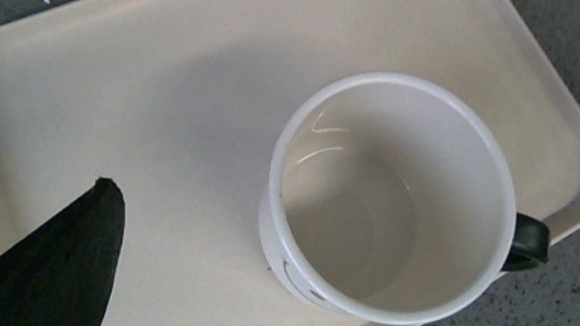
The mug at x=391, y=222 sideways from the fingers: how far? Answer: 3.3 centimetres to the right, approximately.
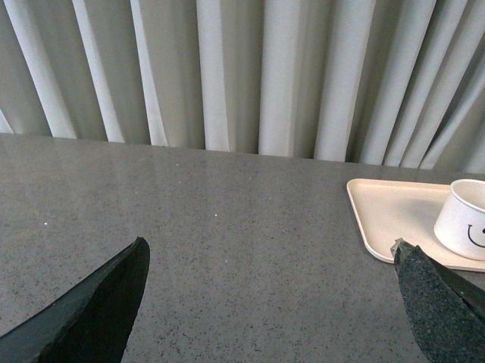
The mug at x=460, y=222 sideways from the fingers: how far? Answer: 28.7 centimetres to the right, approximately.
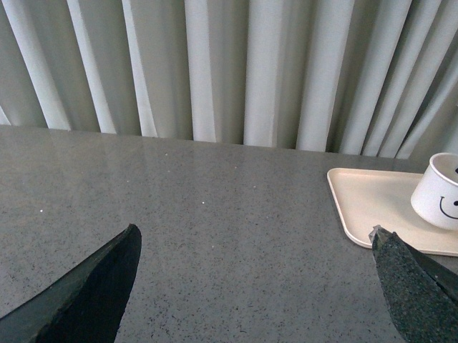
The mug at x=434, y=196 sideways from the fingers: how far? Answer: 28.2 centimetres to the right, approximately.
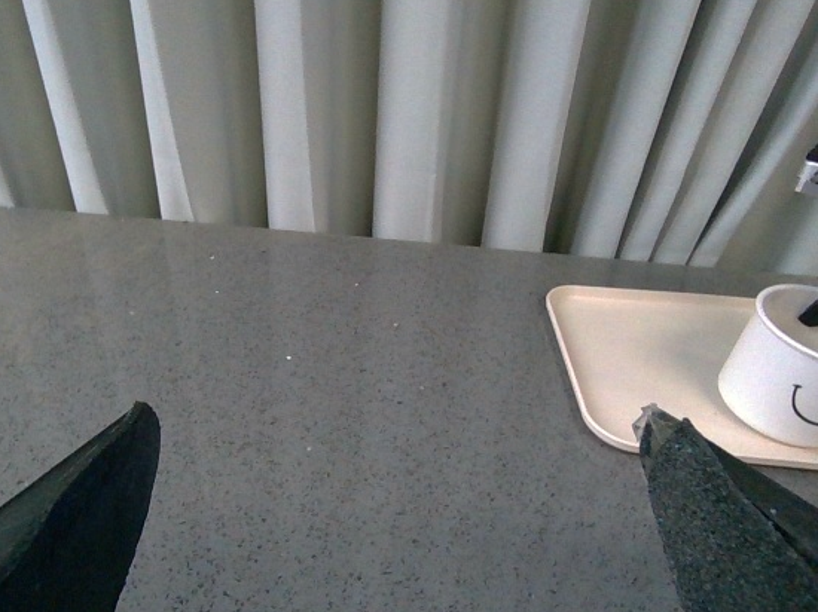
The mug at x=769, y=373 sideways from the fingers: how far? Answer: 28.7 centimetres to the right, approximately.
